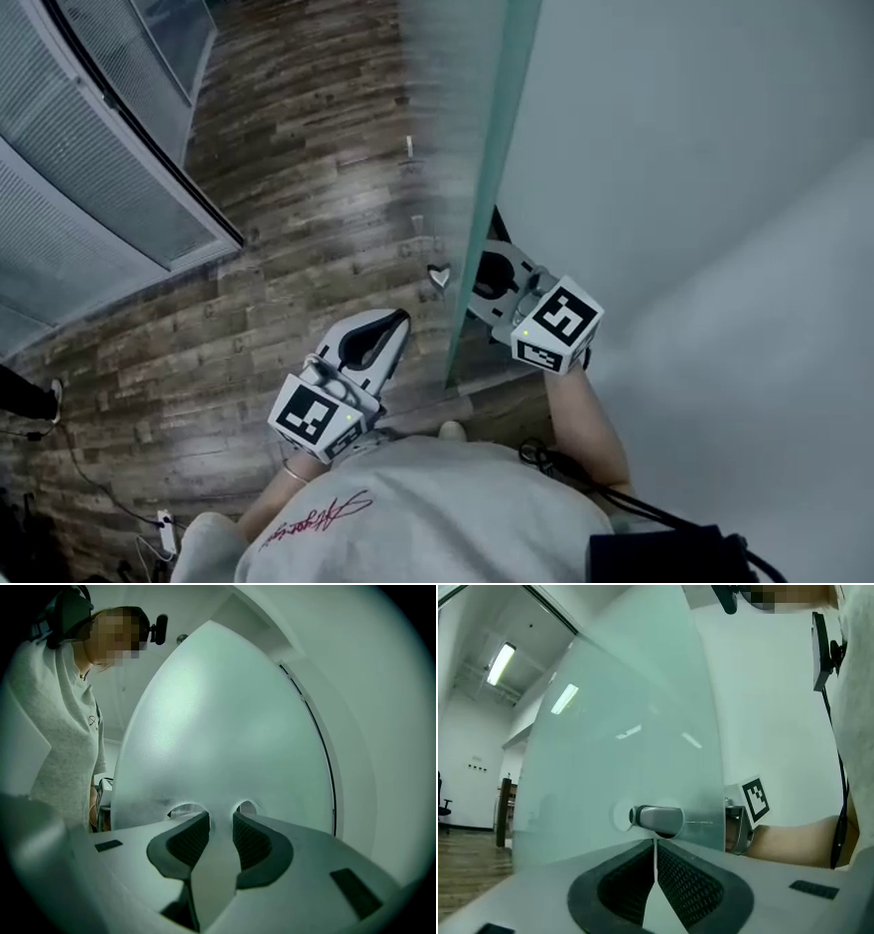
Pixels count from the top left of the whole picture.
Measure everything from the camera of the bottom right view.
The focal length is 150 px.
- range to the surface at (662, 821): 0.15 m
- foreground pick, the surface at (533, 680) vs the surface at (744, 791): the surface at (744, 791)
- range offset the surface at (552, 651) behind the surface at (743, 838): 1.95 m
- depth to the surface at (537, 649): 1.99 m
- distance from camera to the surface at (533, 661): 2.17 m
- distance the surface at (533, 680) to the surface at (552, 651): 0.94 m
